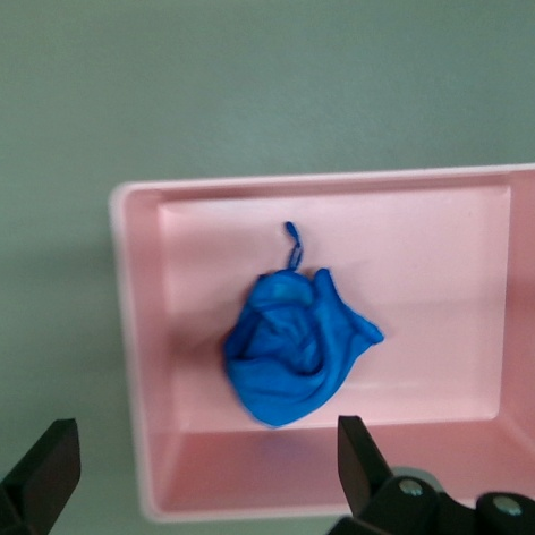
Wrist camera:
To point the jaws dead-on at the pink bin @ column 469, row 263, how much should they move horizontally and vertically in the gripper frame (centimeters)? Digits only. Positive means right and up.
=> (+21.4, +3.6)
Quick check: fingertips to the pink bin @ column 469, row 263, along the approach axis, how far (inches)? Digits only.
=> 8.6
